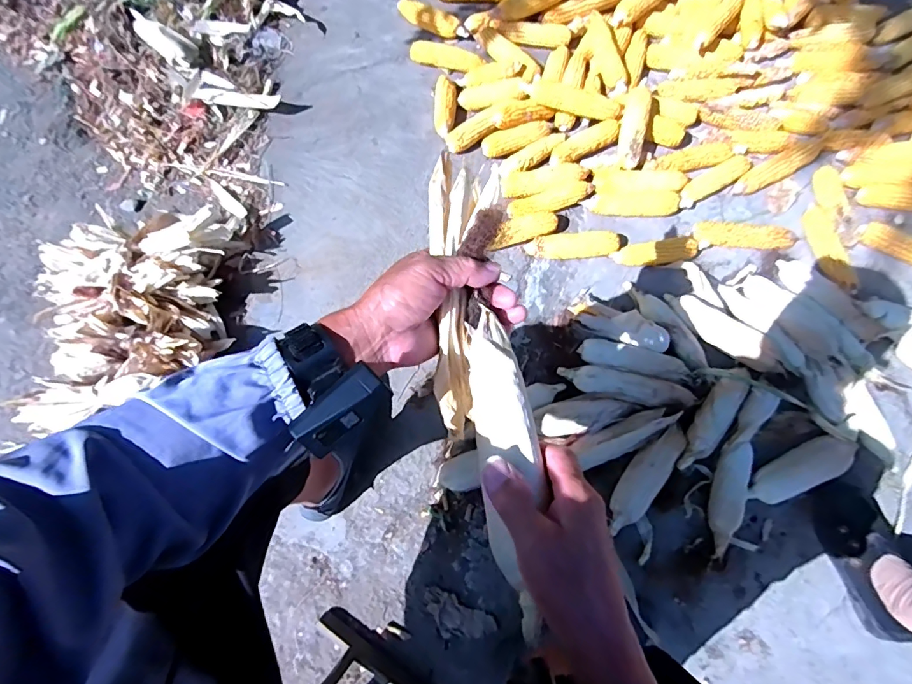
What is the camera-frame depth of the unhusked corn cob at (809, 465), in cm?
81.4
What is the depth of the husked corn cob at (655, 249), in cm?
96.4
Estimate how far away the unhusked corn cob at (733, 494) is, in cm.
80.5
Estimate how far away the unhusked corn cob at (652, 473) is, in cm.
81.0
